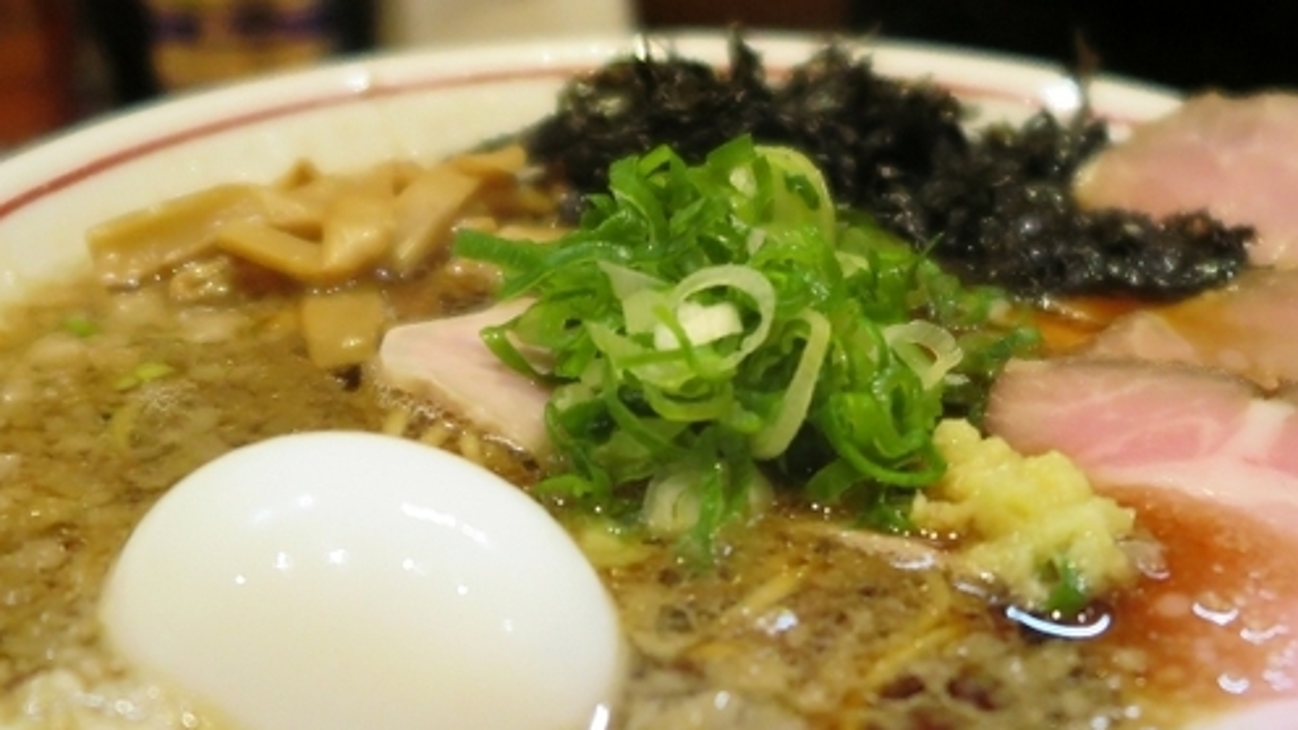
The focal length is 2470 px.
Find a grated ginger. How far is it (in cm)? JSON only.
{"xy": [1024, 521], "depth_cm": 27.4}
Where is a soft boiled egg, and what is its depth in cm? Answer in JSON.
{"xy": [367, 610], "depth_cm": 25.0}
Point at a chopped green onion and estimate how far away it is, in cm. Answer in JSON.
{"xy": [739, 346], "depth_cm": 27.8}
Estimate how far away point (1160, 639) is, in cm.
26.2
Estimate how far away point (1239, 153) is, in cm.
34.7
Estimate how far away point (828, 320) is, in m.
0.28
